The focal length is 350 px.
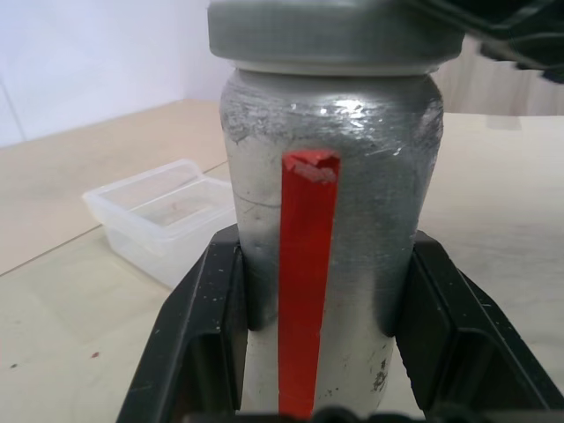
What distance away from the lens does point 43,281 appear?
0.224m

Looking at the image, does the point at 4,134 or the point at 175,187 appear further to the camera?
the point at 4,134

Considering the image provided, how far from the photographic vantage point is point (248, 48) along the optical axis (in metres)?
0.058

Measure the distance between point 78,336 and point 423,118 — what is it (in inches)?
7.59

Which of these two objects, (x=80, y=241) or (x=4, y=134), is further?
(x=4, y=134)

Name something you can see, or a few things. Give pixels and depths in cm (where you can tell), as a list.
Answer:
- clear box [168,216]
- silver-grey jar [326,212]: 6.1 cm

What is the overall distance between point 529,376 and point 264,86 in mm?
66

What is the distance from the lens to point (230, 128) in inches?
2.59

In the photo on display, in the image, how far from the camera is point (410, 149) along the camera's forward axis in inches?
2.38

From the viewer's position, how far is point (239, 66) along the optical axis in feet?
0.203

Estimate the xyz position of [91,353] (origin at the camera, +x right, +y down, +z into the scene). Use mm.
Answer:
(-93, 69, 167)

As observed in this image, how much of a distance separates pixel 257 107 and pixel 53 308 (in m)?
0.203

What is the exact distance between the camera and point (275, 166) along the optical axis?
0.062 metres

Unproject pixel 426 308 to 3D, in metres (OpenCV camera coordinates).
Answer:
(0.029, 0.019, 0.069)

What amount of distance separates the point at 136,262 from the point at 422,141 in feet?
0.700

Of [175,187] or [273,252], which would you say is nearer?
[273,252]

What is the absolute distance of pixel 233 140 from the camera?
67 mm

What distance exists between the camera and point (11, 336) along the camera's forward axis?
0.181 metres
